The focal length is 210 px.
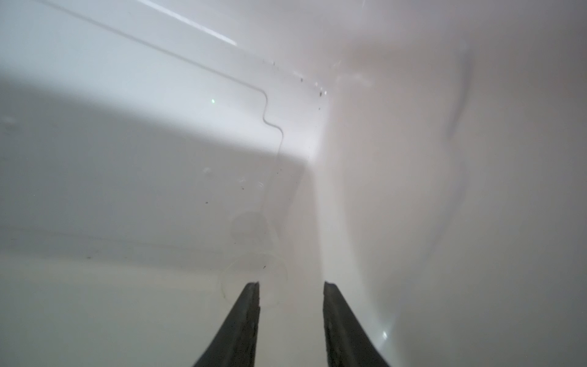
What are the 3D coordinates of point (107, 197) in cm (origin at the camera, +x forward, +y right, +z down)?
(15.3, -13.8, 1.4)

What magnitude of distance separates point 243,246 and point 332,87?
0.508 feet

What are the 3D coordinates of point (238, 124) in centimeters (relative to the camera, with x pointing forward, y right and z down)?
(16.0, -4.1, -3.9)

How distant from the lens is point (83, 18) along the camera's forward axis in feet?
0.39

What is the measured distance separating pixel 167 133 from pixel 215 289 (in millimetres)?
145

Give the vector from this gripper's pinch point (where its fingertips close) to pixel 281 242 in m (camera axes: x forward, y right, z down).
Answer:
(0.103, -0.008, 0.008)

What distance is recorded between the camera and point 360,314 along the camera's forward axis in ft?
0.37

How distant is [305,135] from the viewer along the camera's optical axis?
173mm

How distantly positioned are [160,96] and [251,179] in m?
0.09

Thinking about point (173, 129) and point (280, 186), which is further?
point (280, 186)

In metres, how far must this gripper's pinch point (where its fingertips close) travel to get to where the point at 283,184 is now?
0.10

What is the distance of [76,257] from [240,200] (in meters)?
0.13

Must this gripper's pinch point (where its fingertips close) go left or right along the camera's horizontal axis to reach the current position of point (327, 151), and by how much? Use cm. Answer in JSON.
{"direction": "right", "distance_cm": 3.0}

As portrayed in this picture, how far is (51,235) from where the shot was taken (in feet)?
0.50

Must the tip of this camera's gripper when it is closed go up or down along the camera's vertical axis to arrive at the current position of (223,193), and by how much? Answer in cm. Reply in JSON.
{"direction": "up", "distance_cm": 3.9}

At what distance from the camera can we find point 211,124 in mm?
155

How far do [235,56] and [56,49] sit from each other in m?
0.10

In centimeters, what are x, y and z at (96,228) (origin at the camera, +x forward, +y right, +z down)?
(15.8, -15.1, 3.7)

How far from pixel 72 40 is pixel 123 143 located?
0.06 m

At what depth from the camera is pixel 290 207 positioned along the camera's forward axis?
191 millimetres

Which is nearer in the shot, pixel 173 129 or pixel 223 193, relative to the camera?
pixel 173 129

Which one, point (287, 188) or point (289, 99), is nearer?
point (289, 99)

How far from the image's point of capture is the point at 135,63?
0.13 meters

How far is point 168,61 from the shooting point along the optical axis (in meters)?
0.14

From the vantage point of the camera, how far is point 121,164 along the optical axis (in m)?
0.15
